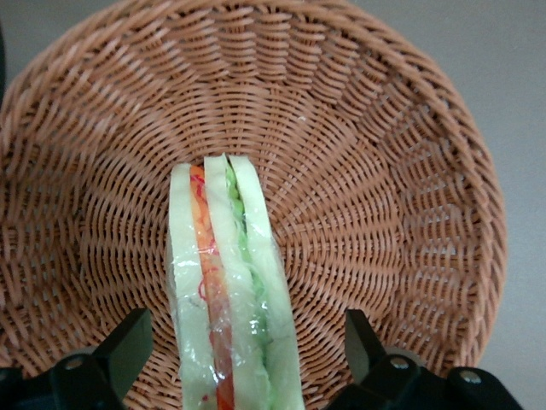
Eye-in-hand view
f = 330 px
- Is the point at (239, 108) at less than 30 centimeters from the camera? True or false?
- True
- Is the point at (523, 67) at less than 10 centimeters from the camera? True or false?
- False
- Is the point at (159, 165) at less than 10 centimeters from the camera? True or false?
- False
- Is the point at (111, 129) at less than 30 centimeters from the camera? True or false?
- True
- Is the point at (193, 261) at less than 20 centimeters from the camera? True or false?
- True
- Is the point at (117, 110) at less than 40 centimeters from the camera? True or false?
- True
